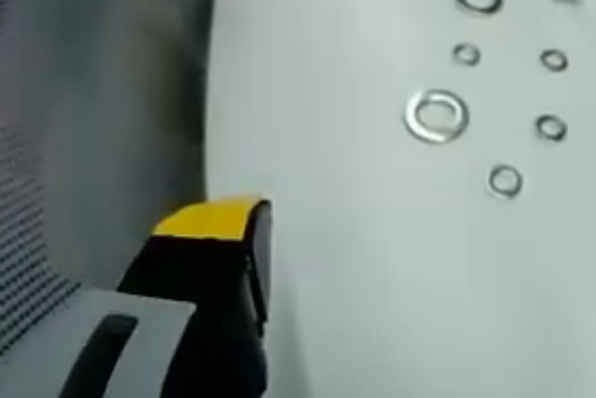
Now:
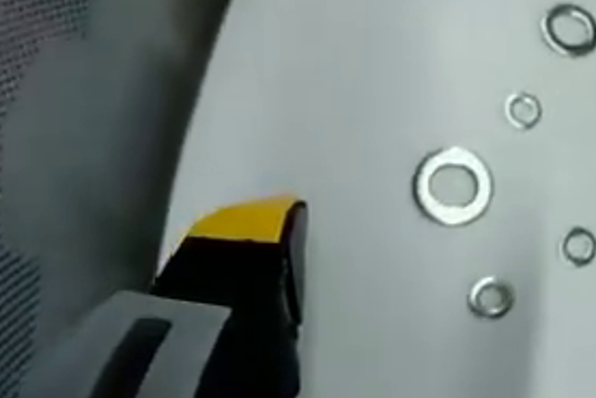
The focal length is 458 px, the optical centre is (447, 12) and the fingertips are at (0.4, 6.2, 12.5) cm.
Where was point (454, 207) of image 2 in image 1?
[441, 128]
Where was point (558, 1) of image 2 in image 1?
out of view
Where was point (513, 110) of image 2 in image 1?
[457, 56]
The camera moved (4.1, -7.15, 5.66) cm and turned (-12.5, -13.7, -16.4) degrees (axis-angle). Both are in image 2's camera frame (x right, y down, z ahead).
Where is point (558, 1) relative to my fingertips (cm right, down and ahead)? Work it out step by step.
In image 1: out of view, so can't triangulate
Depth ≈ 26.4 cm
Right of the camera = (x - centre x) × depth / focal length = (558 - 447) × 26.4 / 458 = 6.4 cm
Down from the camera = (y - centre y) × depth / focal length = (1 - 12) × 26.4 / 458 = -0.6 cm
From the fingertips = (right, down, depth) - fingertips = (6.4, -0.6, 26.4) - (0.4, 6.2, 12.5) = (6.0, -6.8, 13.9) cm
Would closing now pinch that exact spot? no
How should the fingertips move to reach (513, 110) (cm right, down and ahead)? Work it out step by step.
In image 1: (457, 56)
Lens distortion: small
With the camera's turn undone = (457, 56) rotated by (12.5, 13.7, 16.4) degrees = (569, -26)
Parallax in y = -26 - 110 = -136 px
Pixels from centre = -26 - 12 = -38 px
Depth = (focal length × move down - pixels from centre × move ahead) / parallax = (458 × (-7.15) - (-38) × 5.66) / (-136) = (-3274.7 - (-215.08)) / (-136) = -3059.62 / (-136) = 22.5 cm
Right of the camera ≈ 3.3 cm
Down from the camera ≈ 5.0 cm
From the fingertips = (right, down, depth) - fingertips = (3.3, 5.0, 22.5) - (0.4, 6.2, 12.5) = (2.9, -1.2, 10.0) cm
Would closing now pinch that exact spot? no
